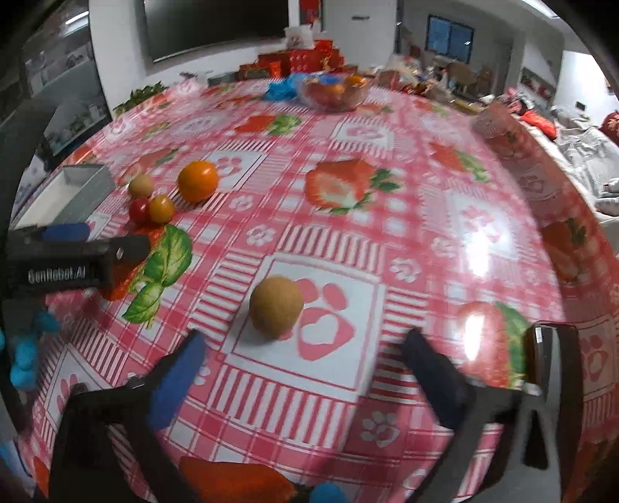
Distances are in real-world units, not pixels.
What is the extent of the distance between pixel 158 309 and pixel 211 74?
7.631 ft

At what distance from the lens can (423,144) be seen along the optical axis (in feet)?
0.828

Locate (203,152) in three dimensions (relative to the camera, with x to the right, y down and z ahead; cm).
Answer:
(-11.9, -13.3, 24.2)

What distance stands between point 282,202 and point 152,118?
0.479m

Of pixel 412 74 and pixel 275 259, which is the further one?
pixel 412 74

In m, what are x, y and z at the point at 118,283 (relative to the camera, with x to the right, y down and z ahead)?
(-0.138, 0.014, 0.137)

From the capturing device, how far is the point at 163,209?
163 millimetres

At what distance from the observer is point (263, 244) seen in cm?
15.4

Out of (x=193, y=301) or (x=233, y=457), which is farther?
(x=193, y=301)

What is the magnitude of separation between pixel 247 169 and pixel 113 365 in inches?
7.82

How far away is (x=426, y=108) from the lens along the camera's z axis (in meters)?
0.366

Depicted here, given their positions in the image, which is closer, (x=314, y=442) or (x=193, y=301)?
(x=314, y=442)

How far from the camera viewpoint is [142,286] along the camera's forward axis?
135 millimetres

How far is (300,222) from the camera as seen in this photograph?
6.48 inches

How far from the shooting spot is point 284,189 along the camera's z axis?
189mm

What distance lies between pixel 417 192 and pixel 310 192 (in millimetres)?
96

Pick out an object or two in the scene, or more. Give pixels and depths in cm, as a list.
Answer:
- blue bag (284,89): 34.8 cm

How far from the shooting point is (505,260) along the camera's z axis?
0.143m
